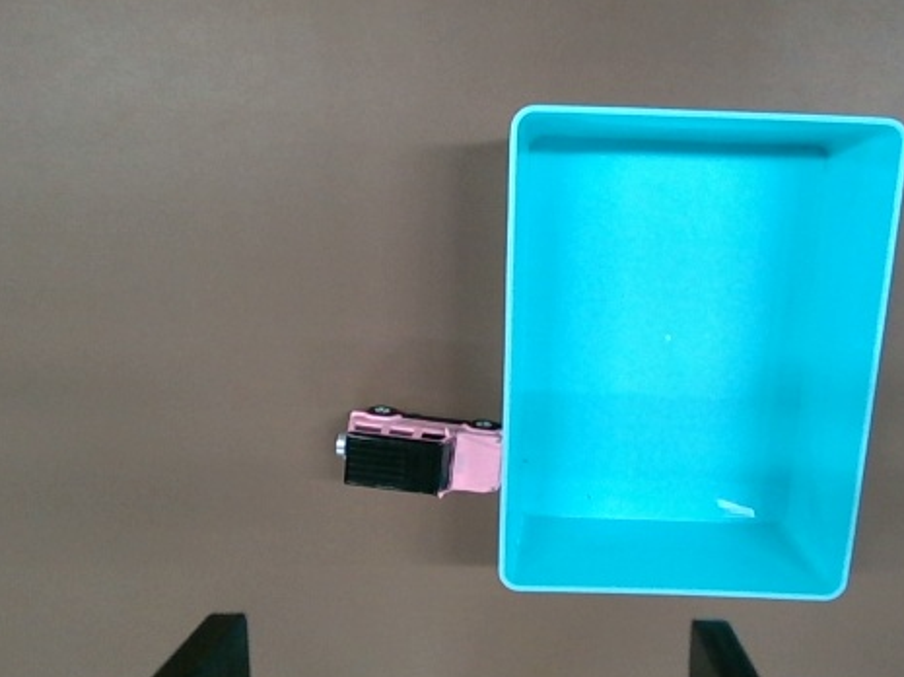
**Question:** Which way, and how far, should the hand shift sideways to be centered on the pink jeep toy?
**Answer:** 84 mm left

**Question:** gripper pushed 200 mm where it points... still short of the pink jeep toy? (Y/N)
**Answer:** Y

**Question:** What lateral offset separates the turquoise bin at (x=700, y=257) from the gripper's fingertips?
**Answer:** 145 mm right

**Question:** In the wrist camera's image, what's the vertical gap between the turquoise bin and the gripper's pointing direction?
**Answer:** 88 mm up

**Question:** Along the gripper's pointing direction, how far is the fingertip plane from the turquoise bin?
**Answer:** 409 mm

